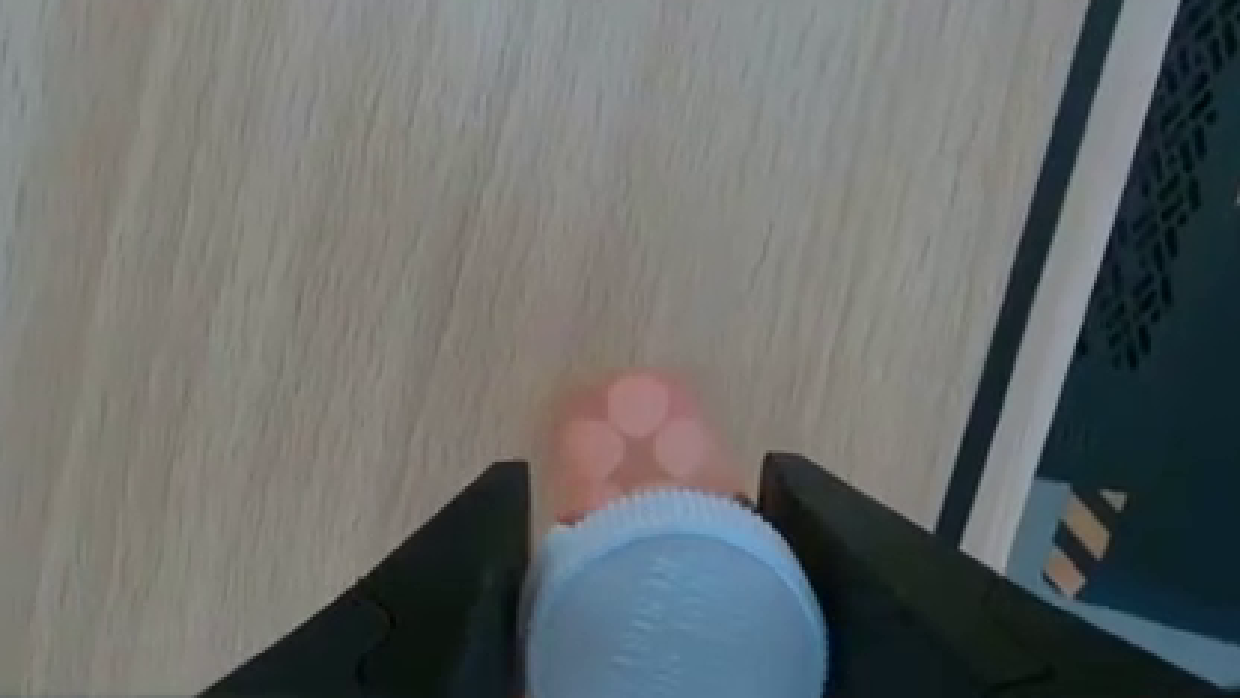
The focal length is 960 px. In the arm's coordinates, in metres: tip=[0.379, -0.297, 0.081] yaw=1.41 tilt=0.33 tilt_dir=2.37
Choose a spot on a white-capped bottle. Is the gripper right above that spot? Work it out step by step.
White-capped bottle: pixel (678, 645)
Where the gripper would land: (642, 500)
Error right in the picture ≈ -0.005 m, ignoring height (the point only appears right of the landing spot because of the viewpoint)
Error up in the picture ≈ -0.004 m
Picture right, in the arm's axes = (cos(yaw), sin(yaw)) = (cos(1.41), sin(1.41)) = (0.160, 0.987)
Picture up, in the arm's axes = (-sin(yaw), cos(yaw)) = (-0.987, 0.160)
Move = error right × picture right + error up × picture up = -0.005 × (0.160, 0.987) + (-0.004) × (-0.987, 0.160) = (0.003, -0.006) m
Target = tip + move = (0.379, -0.297) + (0.003, -0.006) = (0.382, -0.303) m
Length of the move = √(0.003² + (-0.006)²) = 0.007 m
Lined up (within 0.02 m)? 0.007 < 0.02, so yes
